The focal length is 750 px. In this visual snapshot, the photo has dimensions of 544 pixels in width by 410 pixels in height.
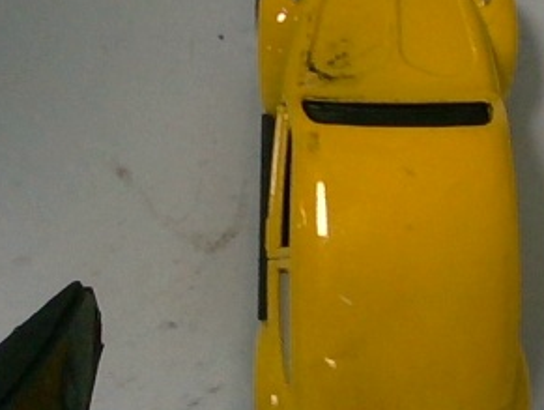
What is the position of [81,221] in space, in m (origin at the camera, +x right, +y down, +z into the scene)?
(-0.038, 0.003, 0.151)

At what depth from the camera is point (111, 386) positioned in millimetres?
148

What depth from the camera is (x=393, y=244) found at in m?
0.111

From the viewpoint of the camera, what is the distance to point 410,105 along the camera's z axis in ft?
0.380

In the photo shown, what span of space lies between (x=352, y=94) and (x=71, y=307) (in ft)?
0.172

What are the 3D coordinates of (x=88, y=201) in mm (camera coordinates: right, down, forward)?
(-36, -1, 151)

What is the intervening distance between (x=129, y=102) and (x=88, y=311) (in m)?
0.063

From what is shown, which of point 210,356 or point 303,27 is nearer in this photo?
point 303,27

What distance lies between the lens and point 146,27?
15.4 cm

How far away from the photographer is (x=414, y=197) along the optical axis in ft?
0.367

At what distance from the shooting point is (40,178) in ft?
0.496

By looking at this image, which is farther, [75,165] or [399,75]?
[75,165]

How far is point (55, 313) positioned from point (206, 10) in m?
0.083

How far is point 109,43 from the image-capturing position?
0.505 ft

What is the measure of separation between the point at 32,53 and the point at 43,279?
46mm

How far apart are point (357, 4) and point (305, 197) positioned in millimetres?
35

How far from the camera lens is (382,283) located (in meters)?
0.111

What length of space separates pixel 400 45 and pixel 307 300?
43 mm

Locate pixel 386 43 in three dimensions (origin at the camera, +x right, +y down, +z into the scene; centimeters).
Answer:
(1.9, -2.6, 11.9)

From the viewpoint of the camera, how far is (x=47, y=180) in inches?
5.96

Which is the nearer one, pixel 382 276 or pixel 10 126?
pixel 382 276
